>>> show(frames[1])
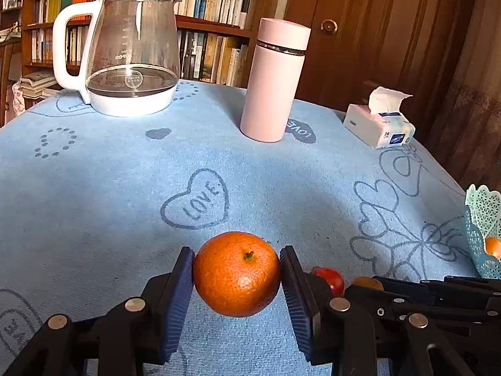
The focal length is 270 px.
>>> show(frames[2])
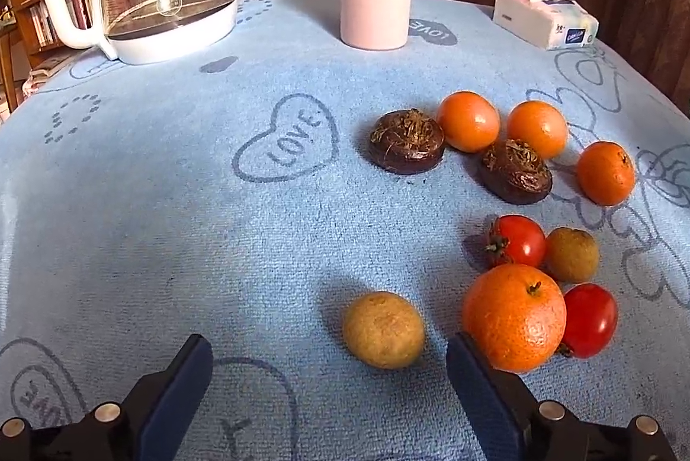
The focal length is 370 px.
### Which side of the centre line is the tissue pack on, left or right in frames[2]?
Right

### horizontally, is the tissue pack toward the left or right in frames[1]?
Right

